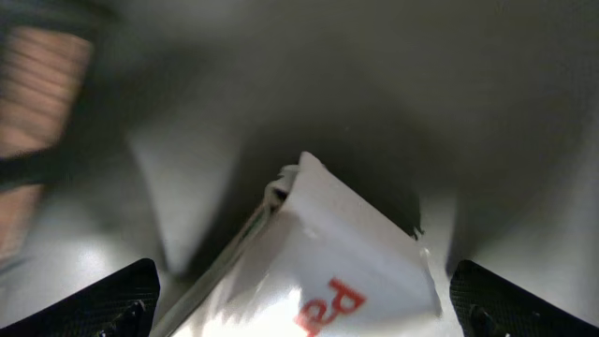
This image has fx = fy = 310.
Input: Check whether the distance from the camera to pixel (441, 184) exceeds 2 inches. Return JSON.
Output: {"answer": true}
Input: Check whether the distance from the camera to pixel (91, 218) exceeds 2.7 inches. Return JSON.
Output: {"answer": true}
Input: Check whether the distance from the camera to pixel (146, 105) exceeds 6.7 inches. Return JSON.
Output: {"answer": false}
Input: Check whether the distance from the camera to pixel (383, 200) exceeds 9 inches. Return JSON.
Output: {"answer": false}
Input: Check whether the distance from the camera to pixel (571, 104) exceeds 2 inches. Return JSON.
Output: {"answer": true}
